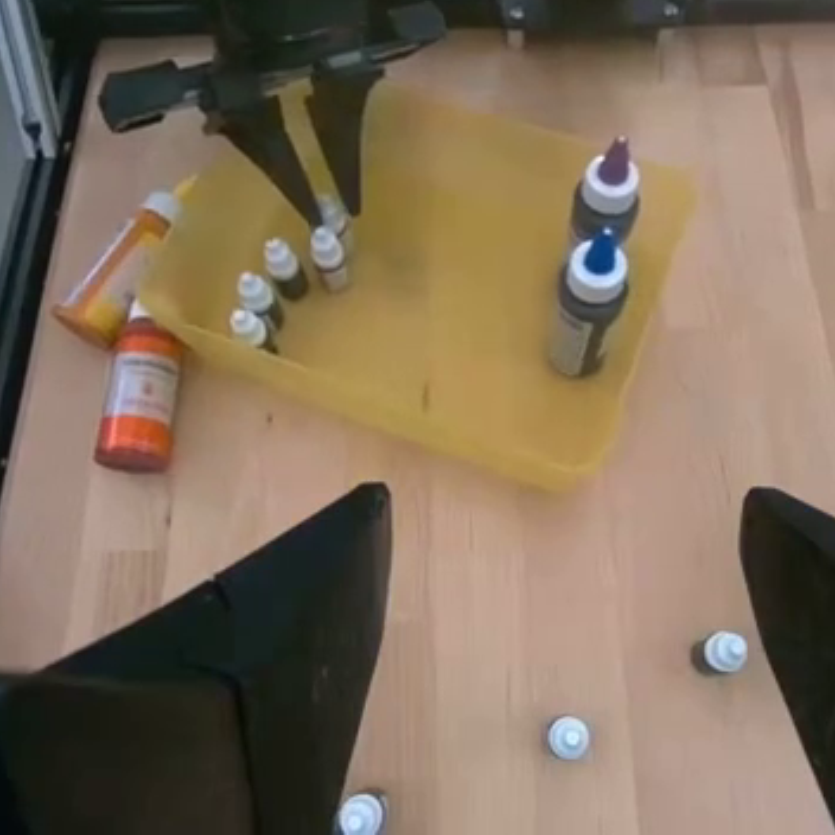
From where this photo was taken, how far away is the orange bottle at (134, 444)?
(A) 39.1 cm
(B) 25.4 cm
A
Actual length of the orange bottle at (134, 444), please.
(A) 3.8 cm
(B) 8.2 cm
B
